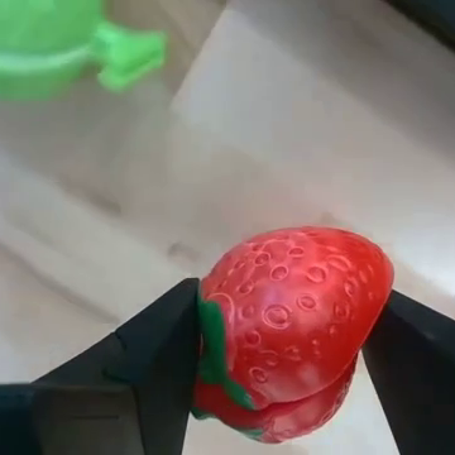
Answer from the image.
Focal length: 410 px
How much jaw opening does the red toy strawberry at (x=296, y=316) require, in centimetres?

approx. 3.7 cm

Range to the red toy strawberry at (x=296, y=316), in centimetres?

approx. 8.0 cm

